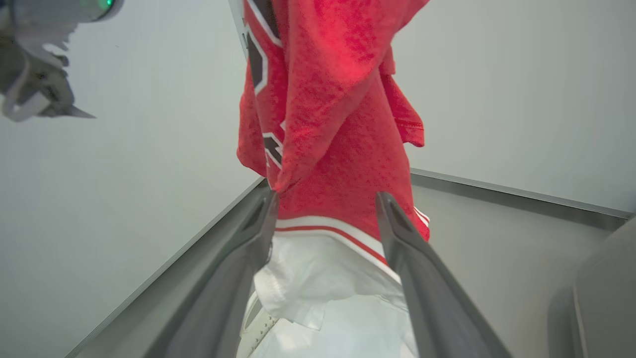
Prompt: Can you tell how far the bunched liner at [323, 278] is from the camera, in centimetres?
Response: I'd say 15.9 centimetres.

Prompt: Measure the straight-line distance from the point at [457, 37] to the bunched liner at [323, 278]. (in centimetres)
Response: My estimate is 53.2 centimetres.

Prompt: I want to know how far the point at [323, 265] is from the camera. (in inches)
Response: Roughly 6.1 inches from the viewpoint.

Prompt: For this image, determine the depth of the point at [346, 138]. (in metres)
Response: Close to 0.120 metres.

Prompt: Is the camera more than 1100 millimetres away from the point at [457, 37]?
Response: No

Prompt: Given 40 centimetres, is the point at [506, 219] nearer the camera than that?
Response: No

